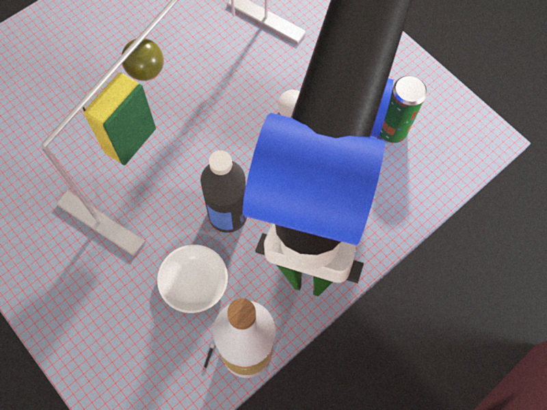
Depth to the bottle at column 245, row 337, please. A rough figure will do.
Approximately 66cm

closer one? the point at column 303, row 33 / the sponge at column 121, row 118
The sponge at column 121, row 118

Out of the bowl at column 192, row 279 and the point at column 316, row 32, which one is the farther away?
The point at column 316, row 32

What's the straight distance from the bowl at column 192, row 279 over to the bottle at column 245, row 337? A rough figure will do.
Approximately 28cm

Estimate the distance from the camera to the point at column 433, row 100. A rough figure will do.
Approximately 106cm

